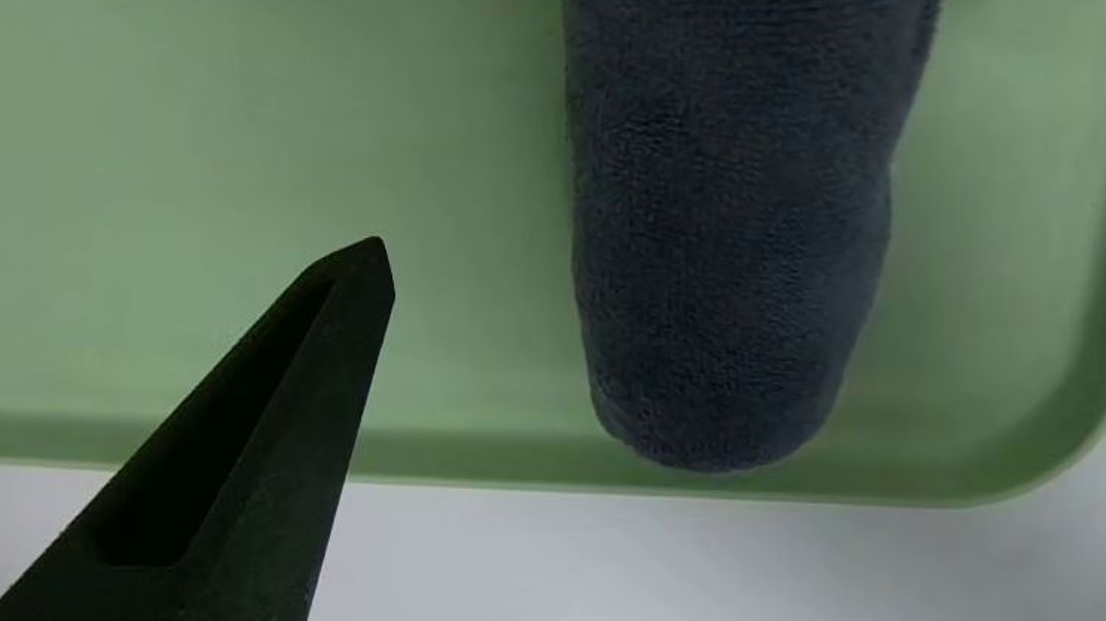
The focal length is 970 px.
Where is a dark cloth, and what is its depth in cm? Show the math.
Position in the image: (752, 119)
Edge pixels: (568, 124), (904, 124)
Span in the image = 904 − 568 = 336 px
Physical span ≈ 5.2 cm
Distance = focal length × physical span / span in the image = 970 × 5.2 / 336 = 15.0 cm
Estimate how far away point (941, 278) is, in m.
0.199
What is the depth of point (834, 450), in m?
0.226
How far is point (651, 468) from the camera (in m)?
0.232
